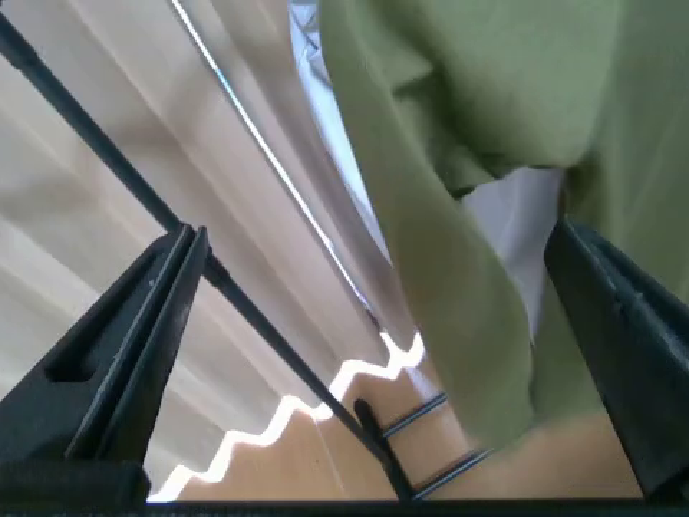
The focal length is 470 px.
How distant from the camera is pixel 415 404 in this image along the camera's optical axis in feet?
3.732

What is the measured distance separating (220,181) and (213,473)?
2.809ft

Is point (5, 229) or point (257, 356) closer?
point (5, 229)

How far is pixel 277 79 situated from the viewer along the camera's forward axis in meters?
0.682

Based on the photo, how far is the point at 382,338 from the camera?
117.2 centimetres

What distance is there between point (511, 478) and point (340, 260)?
1.914 ft

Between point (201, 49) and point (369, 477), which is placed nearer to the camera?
point (201, 49)

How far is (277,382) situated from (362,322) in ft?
0.847

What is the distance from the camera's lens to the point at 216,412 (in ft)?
3.611

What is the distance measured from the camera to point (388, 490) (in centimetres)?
104.5

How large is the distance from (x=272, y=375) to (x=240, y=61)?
28.67 inches

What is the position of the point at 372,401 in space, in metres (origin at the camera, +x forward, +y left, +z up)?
(1.180, -0.070, -0.358)

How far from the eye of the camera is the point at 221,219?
2.544 ft

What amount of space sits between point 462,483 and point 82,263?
867mm

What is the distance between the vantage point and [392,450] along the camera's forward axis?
1096 mm

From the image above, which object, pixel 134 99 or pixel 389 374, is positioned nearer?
pixel 134 99

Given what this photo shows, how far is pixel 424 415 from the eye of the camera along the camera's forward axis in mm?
1121

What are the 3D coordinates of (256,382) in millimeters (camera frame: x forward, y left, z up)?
(1105, 209, -292)

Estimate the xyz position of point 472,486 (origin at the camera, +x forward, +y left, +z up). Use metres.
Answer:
(0.998, -0.274, -0.486)

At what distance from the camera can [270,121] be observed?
0.707m

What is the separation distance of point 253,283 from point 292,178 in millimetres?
229
